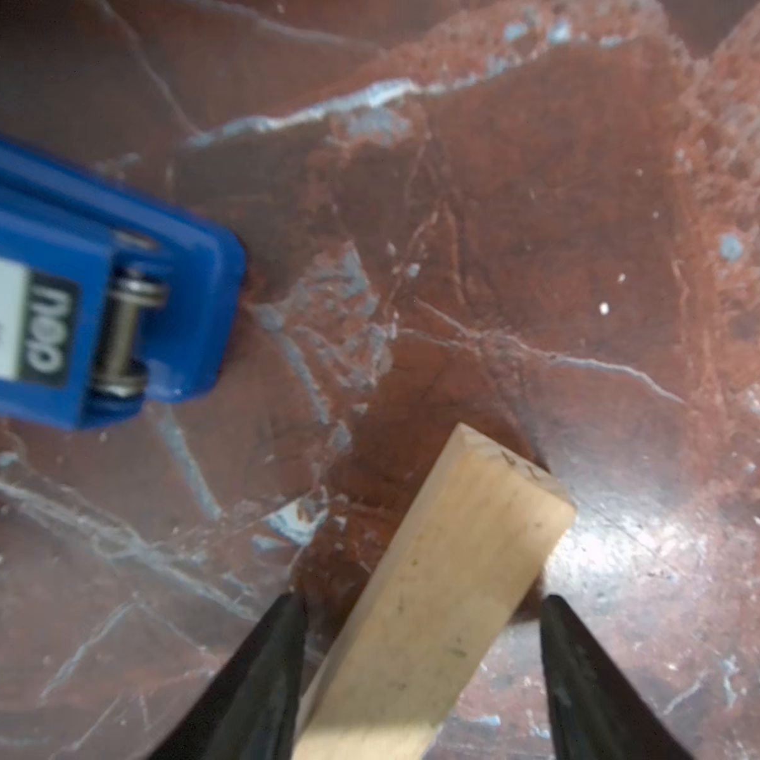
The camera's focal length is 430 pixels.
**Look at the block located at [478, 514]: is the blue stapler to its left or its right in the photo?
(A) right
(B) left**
B

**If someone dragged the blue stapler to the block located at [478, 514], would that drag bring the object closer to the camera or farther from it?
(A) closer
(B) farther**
B

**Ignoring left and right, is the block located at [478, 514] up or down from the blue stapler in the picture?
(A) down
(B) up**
A

